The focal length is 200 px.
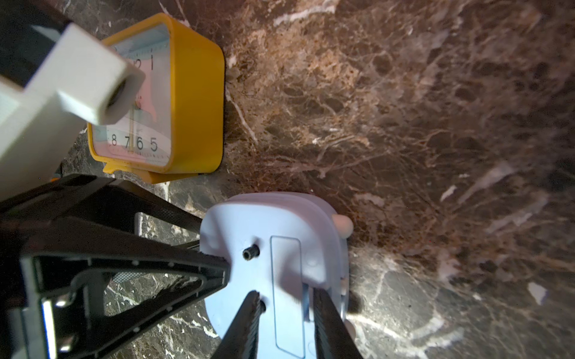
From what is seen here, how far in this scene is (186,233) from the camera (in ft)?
0.672

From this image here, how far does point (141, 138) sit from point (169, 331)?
209mm

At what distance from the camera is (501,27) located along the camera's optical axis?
84mm

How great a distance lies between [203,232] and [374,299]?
11.1 cm

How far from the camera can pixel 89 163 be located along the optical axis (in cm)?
31.1

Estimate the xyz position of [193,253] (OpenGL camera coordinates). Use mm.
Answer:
(-49, -35, -109)

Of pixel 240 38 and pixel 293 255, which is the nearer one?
pixel 293 255

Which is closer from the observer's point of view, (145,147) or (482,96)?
(482,96)

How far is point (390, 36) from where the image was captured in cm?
10.4

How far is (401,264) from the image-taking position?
0.111m

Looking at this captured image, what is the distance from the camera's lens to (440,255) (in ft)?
0.334

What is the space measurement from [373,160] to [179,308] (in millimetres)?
131

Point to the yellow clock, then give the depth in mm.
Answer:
(192,93), 138 mm

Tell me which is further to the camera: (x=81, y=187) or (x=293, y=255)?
(x=81, y=187)

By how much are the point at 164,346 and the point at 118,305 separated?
0.392ft

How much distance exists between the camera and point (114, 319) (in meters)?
0.100

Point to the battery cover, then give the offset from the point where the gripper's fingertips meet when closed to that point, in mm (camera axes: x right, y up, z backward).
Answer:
[286, 264], offset (0, 14, -5)

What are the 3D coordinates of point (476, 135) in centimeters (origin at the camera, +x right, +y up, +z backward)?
(8.7, 2.1, -9.1)

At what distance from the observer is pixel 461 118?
0.306ft
